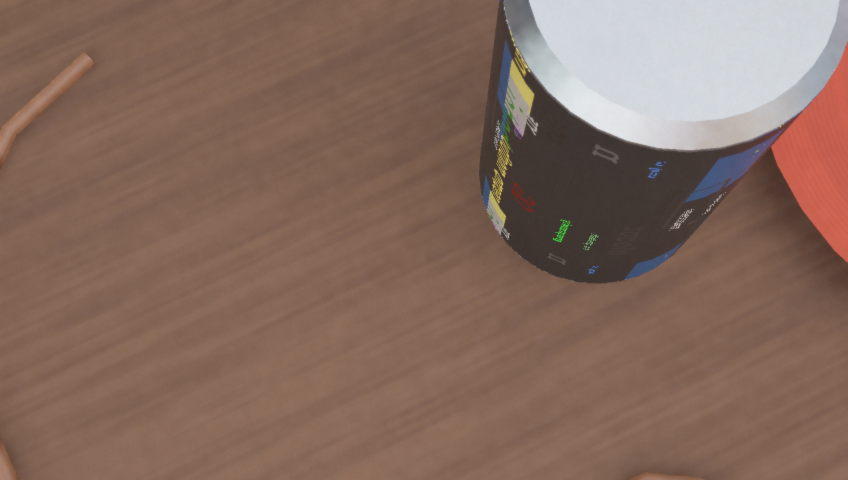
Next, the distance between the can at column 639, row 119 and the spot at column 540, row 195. Close to 5.8 cm.
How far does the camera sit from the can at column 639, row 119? Roughly 19.2 cm from the viewpoint.
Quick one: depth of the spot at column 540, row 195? Around 24.8 cm.
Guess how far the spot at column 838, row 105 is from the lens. Looks like 31.1 cm.
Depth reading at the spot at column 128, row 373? Looks like 30.3 cm.
